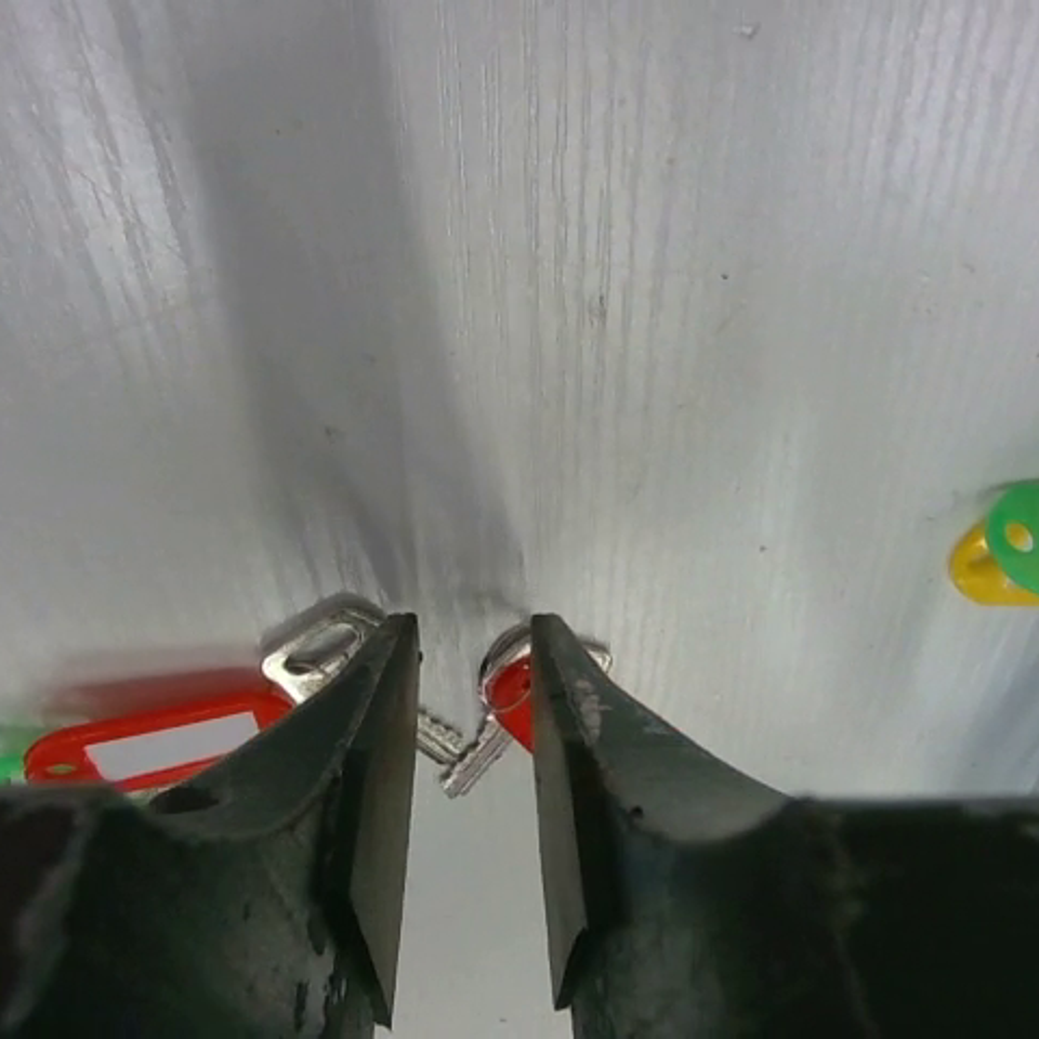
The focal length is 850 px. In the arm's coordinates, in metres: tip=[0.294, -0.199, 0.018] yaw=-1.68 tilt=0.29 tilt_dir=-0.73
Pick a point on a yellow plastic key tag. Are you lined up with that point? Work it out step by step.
Yellow plastic key tag: pixel (977, 572)
Where the gripper would land: (464, 605)
Gap right in the image ≈ 0.101 m
Gap up in the image ≈ -0.003 m
Image right, in the arm's axes = (cos(yaw), sin(yaw)) = (cos(-1.68), sin(-1.68)) = (-0.109, -0.994)
Image up, in the arm's axes = (-sin(yaw), cos(yaw)) = (0.994, -0.109)
Move = gap right · image right + gap up · image up = 0.101 · (-0.109, -0.994) + (-0.003) · (0.994, -0.109) = (-0.014, -0.100) m
New position = tip + move = (0.294, -0.199) + (-0.014, -0.100) = (0.280, -0.299) m
Length of the move = √((-0.014)² + (-0.100)²) = 0.101 m
Lined up (within 0.02 m)? 0.101 ≥ 0.02, so no
